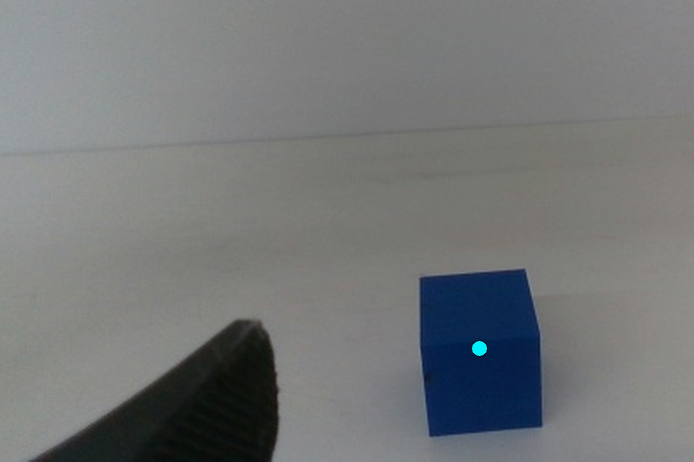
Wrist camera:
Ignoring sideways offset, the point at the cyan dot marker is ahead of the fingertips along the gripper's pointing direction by 169 mm.
